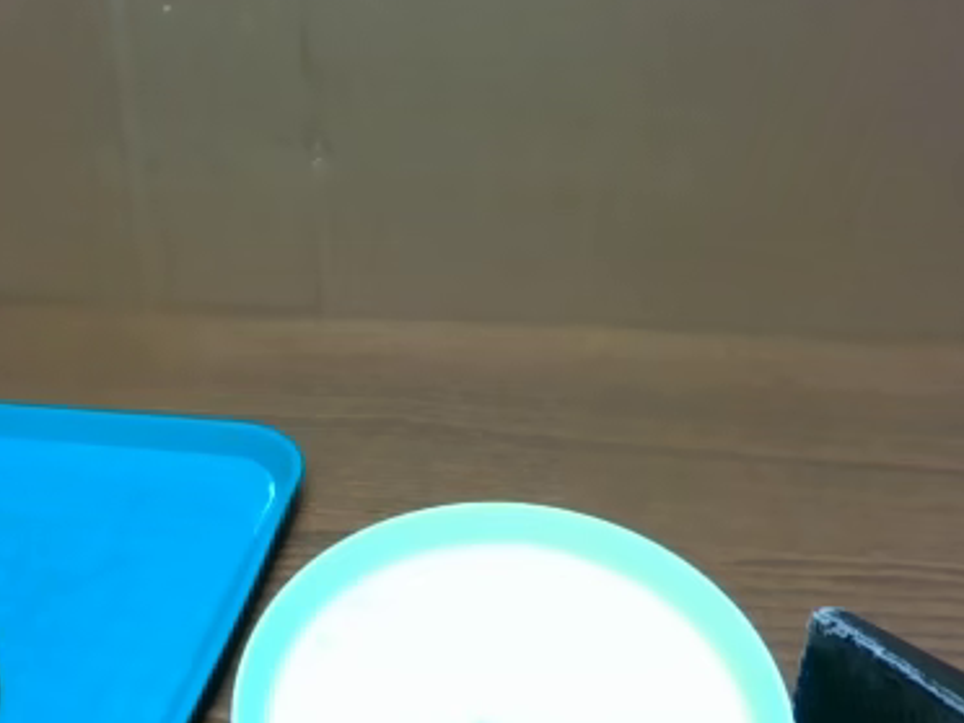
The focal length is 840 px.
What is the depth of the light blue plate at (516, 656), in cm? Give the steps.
Actual size ≈ 18.9 cm
Opposite edges: (242, 658), (773, 658)
Size in the image = 773 - 242 = 531 px
Distance from the camera = focal length * actual size / size in the image = 840 * 18.9 / 531 = 29.9 cm
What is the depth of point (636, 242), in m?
0.59
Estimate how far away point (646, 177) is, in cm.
57.4
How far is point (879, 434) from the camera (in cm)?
47.6
